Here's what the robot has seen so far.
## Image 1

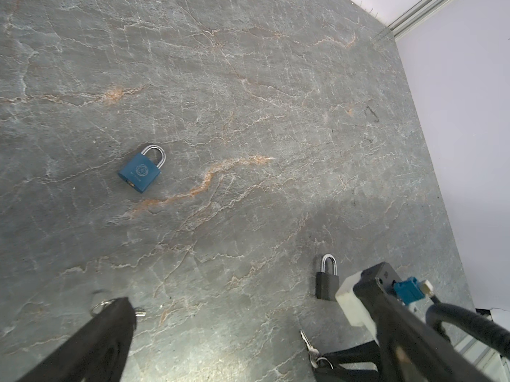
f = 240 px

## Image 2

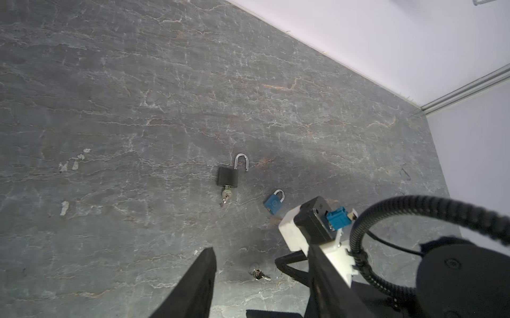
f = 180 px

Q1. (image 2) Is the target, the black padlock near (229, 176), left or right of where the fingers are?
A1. Left

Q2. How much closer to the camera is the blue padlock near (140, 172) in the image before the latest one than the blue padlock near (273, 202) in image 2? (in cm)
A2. 9.9 cm

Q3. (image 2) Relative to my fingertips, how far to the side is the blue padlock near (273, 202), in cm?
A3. 2.9 cm to the right

